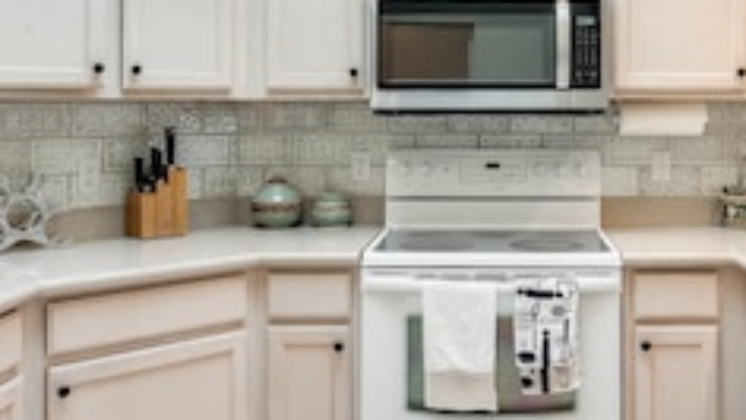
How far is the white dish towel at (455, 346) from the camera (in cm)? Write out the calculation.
Endpoints: (460, 280), (457, 411)
Real size ≈ 37.2 cm
Size in pixels = √((460 - 457)² + (411 - 280)²) = 131 px
Focal length ≈ 850 px
Distance from the camera = focal length × real size / size in pixels = 850 × 37.2 / 131 = 241.4 cm
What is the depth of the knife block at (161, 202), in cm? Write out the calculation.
Endpoints: (171, 167), (171, 238)
Real size ≈ 23.3 cm
Size in pixels = 238 - 167 = 71 px
Distance from the camera = focal length × real size / size in pixels = 850 × 23.3 / 71 = 278.9 cm
